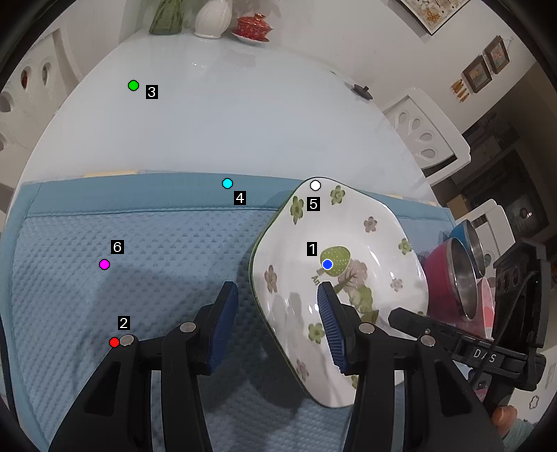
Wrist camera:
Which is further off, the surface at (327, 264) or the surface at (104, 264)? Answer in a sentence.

Of the surface at (327, 264) and the surface at (104, 264), the one sitting further away is the surface at (327, 264).

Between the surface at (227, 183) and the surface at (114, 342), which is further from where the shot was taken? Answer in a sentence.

Between the surface at (114, 342) and the surface at (227, 183), the greater distance from the camera belongs to the surface at (227, 183).

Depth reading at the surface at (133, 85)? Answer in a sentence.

The distance between the lens and the surface at (133, 85) is 191 millimeters.

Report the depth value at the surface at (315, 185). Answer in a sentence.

The surface at (315, 185) lies at roughly 168 millimeters from the camera.

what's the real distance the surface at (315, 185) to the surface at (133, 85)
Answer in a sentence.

The Euclidean distance from the surface at (315, 185) to the surface at (133, 85) measures 283 millimeters.

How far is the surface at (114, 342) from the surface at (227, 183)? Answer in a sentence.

Going straight from the surface at (114, 342) to the surface at (227, 183) covers 151 millimeters.

